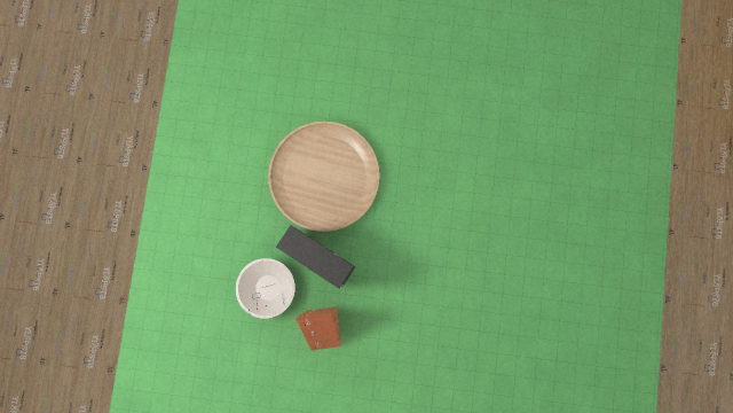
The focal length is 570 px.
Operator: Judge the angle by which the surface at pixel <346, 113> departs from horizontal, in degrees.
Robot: 0
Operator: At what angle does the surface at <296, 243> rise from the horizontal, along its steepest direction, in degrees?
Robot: 0
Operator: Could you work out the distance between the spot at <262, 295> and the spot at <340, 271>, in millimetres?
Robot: 214
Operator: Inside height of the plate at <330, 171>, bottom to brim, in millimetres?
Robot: 17
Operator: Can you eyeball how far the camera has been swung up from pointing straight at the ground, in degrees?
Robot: 7
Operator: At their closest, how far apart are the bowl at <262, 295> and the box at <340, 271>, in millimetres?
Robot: 24
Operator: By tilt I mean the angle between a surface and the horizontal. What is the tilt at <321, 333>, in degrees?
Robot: 66
